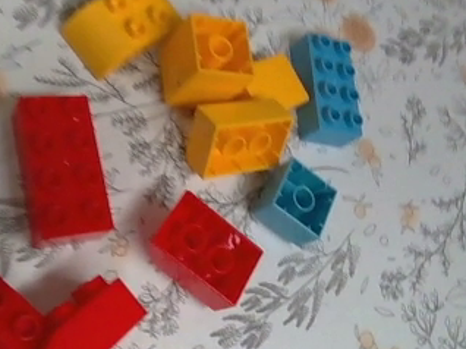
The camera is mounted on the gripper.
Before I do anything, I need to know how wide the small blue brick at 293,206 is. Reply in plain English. About 3.5 cm.
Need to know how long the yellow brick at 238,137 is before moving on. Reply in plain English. Best guess, 5.4 cm.
